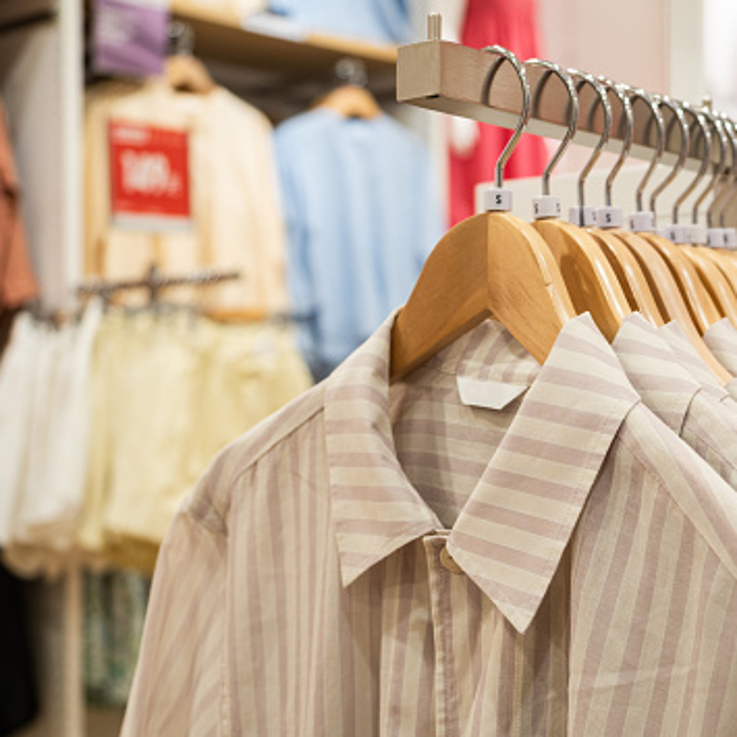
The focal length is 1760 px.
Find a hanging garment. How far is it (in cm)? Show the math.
Location: (351, 225)
Edges: (326, 374), (360, 119)
Apparent size = √((360 − 326)² + (374 − 119)²) = 257 px
True size ≈ 53.0 cm
Depth = focal length × true size / apparent size = 1760 × 53.0 / 257 = 363.0 cm
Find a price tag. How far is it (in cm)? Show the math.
Location: (148, 177)
Edges: (135, 123), (160, 229)
Apparent size = √((160 − 135)² + (229 − 123)²) = 109 px
True size ≈ 20.3 cm
Depth = focal length × true size / apparent size = 1760 × 20.3 / 109 = 327.8 cm
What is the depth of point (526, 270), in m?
1.523
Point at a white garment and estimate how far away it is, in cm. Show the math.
Location: (57, 449)
Edges: (34, 574), (94, 299)
Apparent size = √((94 − 34)² + (574 − 299)²) = 281 px
True size ≈ 46.7 cm
Depth = focal length × true size / apparent size = 1760 × 46.7 / 281 = 292.5 cm
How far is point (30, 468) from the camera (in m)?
2.958
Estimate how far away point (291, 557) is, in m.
1.626
